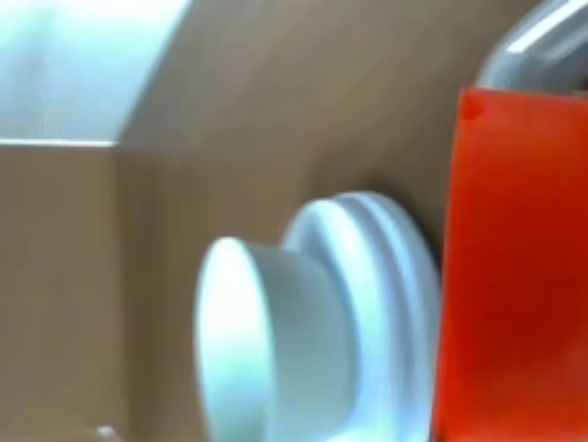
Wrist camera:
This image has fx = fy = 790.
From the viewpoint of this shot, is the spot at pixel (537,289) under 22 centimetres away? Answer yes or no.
yes
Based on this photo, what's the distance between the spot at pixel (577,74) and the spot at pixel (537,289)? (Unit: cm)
Roughly 13.0 centimetres.
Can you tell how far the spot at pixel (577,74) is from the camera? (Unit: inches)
It's about 8.0 inches away.
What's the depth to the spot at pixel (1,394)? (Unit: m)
The depth is 1.135 metres.
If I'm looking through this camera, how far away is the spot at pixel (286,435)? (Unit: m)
Depth: 0.357 metres.
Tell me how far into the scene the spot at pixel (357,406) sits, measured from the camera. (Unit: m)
Approximately 0.375 metres.
